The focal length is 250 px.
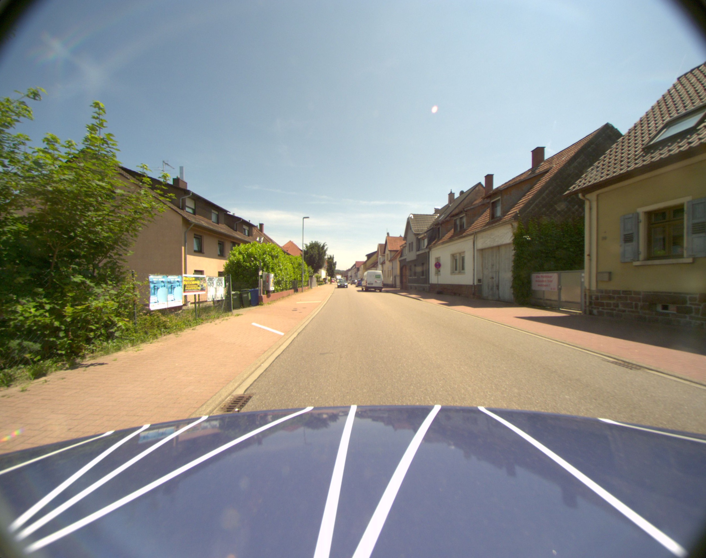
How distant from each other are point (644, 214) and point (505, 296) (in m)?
7.49

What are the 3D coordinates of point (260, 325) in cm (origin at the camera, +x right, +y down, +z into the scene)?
(-332, 155, 873)

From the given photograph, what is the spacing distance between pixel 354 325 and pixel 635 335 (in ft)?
25.5

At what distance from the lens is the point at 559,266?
12.7 metres

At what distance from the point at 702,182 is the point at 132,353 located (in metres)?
14.5

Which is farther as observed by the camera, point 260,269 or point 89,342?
point 260,269

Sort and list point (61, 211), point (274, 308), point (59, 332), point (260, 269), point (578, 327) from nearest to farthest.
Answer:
point (61, 211) < point (59, 332) < point (578, 327) < point (274, 308) < point (260, 269)

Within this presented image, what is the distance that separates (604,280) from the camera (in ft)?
28.7

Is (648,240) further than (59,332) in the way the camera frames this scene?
Yes

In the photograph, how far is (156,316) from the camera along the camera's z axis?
6792mm

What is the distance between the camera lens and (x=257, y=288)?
16410mm

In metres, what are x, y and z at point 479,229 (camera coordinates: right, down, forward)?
(8.25, -3.44, 16.35)

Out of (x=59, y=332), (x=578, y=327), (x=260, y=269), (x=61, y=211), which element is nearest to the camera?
(x=61, y=211)

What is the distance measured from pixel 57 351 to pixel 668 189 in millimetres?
14672

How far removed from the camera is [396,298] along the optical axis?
20.1 meters

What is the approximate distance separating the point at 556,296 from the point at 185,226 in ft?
72.9

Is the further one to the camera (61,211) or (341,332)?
(341,332)

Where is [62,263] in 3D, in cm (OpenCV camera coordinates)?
(-511, -32, 434)

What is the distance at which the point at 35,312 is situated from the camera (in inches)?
158

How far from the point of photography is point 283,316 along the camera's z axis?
35.7ft

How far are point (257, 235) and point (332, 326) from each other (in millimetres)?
33874

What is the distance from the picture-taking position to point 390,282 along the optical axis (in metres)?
43.2

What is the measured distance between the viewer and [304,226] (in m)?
27.0
